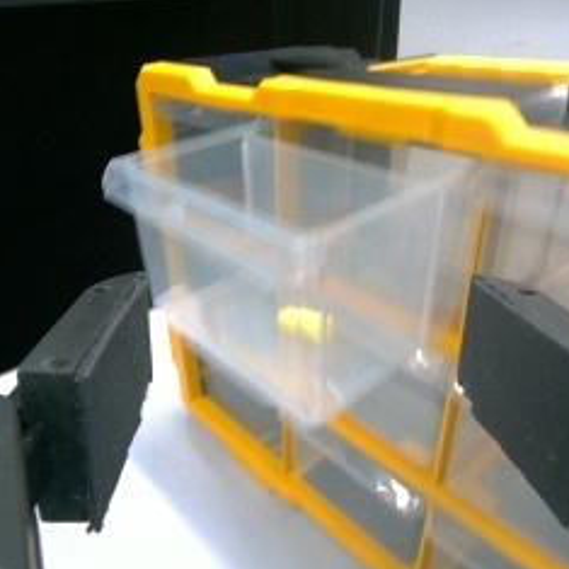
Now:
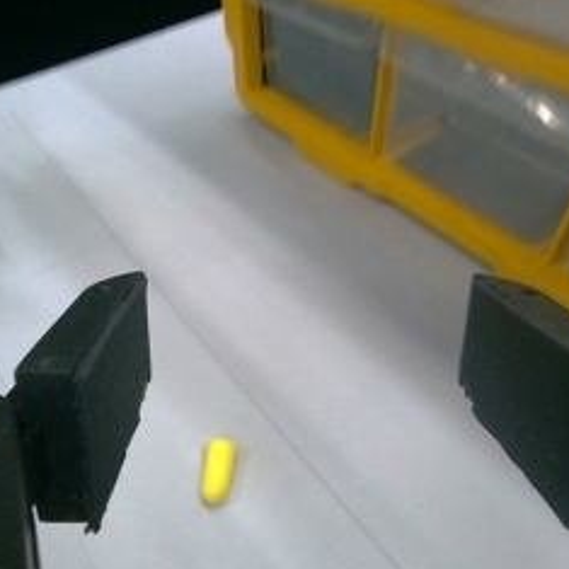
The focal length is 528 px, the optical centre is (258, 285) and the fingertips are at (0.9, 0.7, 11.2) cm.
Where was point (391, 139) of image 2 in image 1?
[297, 458]
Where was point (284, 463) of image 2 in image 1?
out of view
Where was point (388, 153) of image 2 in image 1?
[296, 470]
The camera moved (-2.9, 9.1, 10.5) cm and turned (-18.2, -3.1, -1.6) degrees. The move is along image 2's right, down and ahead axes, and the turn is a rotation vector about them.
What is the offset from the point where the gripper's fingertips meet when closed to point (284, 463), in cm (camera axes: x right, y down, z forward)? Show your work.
Match in image 1: out of view, so can't triangulate
Depth ≈ 22.6 cm
Right of the camera = (x − centre x) × depth / focal length = (284 − 258) × 22.6 / 528 = 1.1 cm
Down from the camera = (y − centre y) × depth / focal length = (463 − 285) × 22.6 / 528 = 7.6 cm
Offset = (right, down, depth) − fingertips = (1.1, 7.6, 22.6) − (0.9, 0.7, 11.2) = (0.2, 6.9, 11.4) cm
Between the fingers? no
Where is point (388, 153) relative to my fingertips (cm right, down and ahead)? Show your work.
Match in image 1: (296, 470)
Lens distortion: small
Without the rotation = (296, 470) rotated by (18.2, 3.1, 1.6) degrees = (319, 297)
Parallax in y = 297 − 153 = 144 px
Pixels from centre = 297 − 285 = 12 px
Depth = (focal length × move down − pixels from centre × move ahead) / parallax = (528 × 9.1 − 12 × 10.5) / 144 = (4804.8 − 126) / 144 = 4678.8 / 144 = 32.5 cm
Right of the camera = (x − centre x) × depth / focal length = (388 − 258) × 32.5 / 528 = 8.0 cm
Down from the camera = (y − centre y) × depth / focal length = (153 − 285) × 32.5 / 528 = -8.1 cm
Offset = (right, down, depth) − fingertips = (8.0, -8.1, 32.5) − (0.9, 0.7, 11.2) = (7.1, -8.8, 21.3) cm
Between the fingers? no
